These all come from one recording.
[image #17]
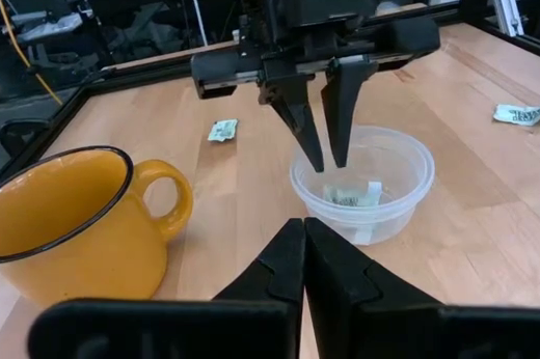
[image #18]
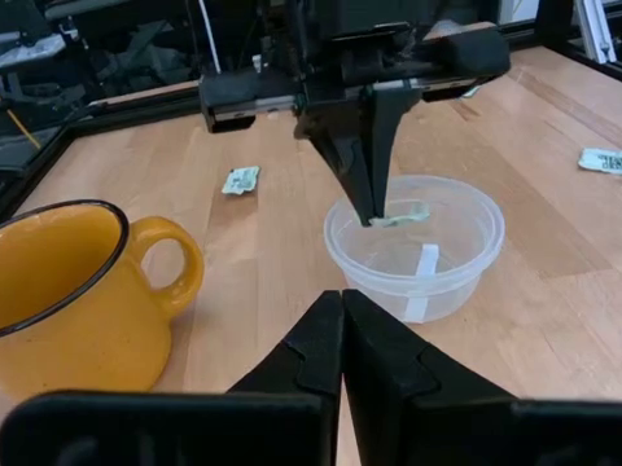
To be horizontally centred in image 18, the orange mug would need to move right.
